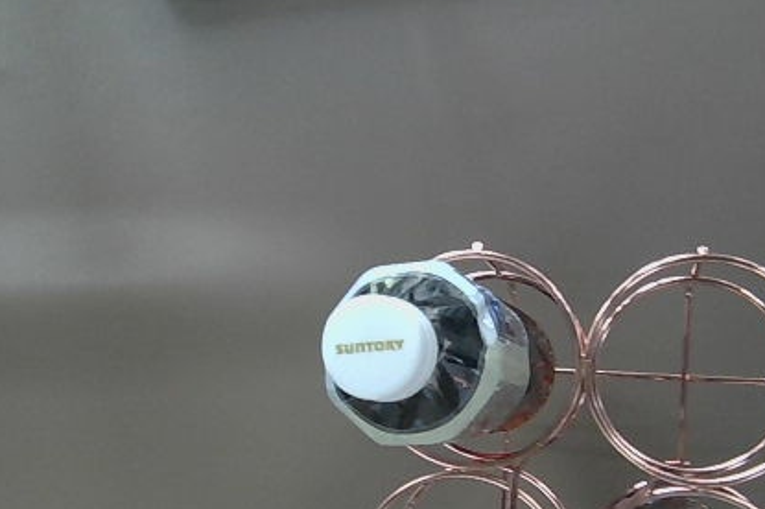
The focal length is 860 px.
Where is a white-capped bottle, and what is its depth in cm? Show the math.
Position in the image: (430, 360)
Edges: (424, 262), (449, 441)
Size in the image = √((449 - 424)² + (441 - 262)²) = 181 px
Real size ≈ 6.1 cm
Distance from the camera = focal length · real size / size in the image = 860 · 6.1 / 181 = 29.0 cm
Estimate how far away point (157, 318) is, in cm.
54.9
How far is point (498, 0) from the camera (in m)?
0.518
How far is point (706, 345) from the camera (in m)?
0.494
